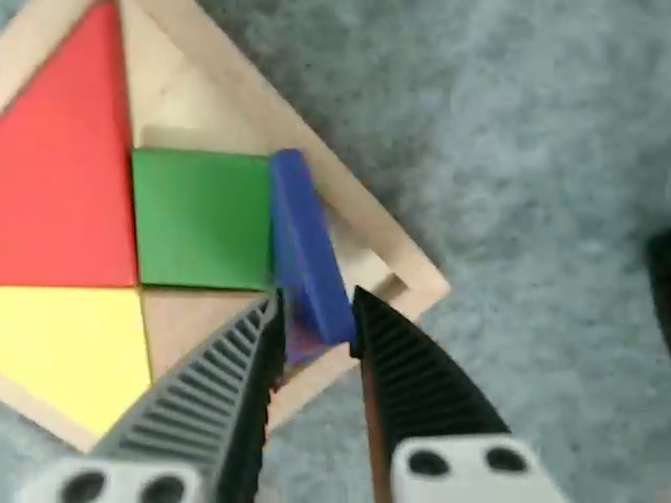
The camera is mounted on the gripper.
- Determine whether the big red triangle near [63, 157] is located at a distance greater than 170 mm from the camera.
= Nope
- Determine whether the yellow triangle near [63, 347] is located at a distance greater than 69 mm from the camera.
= Yep
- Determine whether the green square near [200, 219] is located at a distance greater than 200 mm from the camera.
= Nope
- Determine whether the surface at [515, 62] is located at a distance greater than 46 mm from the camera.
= Yep
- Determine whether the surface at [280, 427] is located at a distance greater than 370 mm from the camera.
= Nope
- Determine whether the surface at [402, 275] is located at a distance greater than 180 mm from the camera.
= Nope
